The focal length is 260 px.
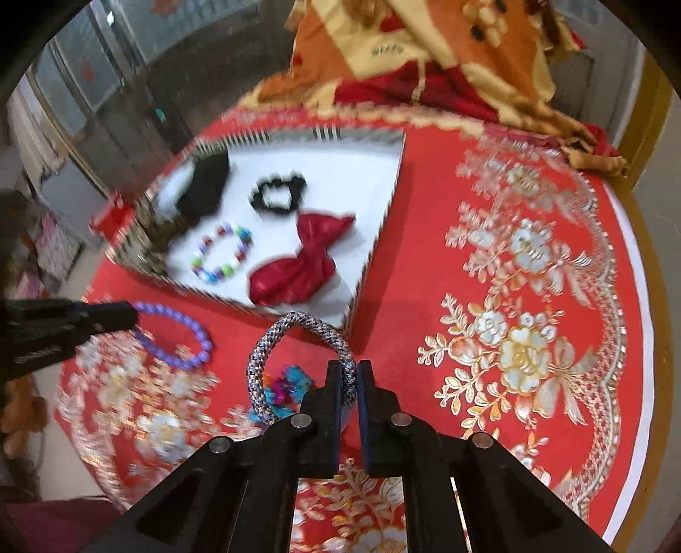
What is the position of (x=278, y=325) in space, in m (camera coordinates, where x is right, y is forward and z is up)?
(-0.034, 0.134, -0.012)

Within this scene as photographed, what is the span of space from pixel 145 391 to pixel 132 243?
207 mm

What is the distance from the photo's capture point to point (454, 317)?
7.43 inches

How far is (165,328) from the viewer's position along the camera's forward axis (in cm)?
22.4

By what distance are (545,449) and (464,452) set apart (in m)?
0.15

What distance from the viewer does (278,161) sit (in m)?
0.30

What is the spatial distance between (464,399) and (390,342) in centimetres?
6.9

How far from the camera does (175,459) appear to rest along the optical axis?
167 millimetres

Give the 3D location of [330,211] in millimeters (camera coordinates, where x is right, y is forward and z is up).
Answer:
(-12, 246, 88)

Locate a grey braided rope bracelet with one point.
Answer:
[272, 340]

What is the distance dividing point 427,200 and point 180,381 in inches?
11.61

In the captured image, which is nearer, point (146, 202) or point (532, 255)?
point (532, 255)

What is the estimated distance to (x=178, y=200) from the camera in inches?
9.90

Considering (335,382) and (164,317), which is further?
(164,317)

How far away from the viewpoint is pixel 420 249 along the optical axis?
218 mm

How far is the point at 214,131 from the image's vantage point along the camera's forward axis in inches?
15.59

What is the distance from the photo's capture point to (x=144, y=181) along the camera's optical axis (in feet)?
4.20

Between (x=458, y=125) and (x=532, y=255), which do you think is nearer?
(x=532, y=255)
